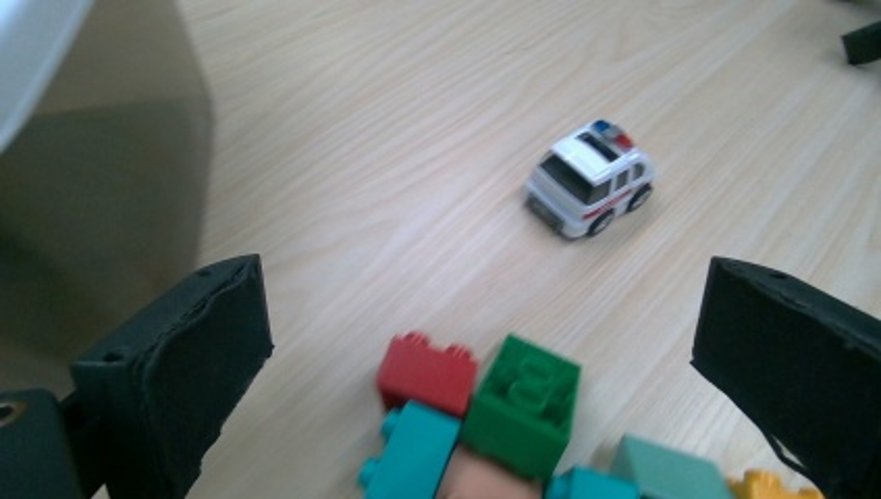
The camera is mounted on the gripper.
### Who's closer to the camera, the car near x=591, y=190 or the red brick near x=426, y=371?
The red brick is closer.

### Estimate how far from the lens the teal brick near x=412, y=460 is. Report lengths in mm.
I'd say 137 millimetres.

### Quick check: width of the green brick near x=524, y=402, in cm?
The green brick near x=524, y=402: about 3.1 centimetres.

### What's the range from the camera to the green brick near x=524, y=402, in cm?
Close to 15.2 centimetres.

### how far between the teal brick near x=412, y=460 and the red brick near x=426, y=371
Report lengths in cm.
It's about 2.8 centimetres.

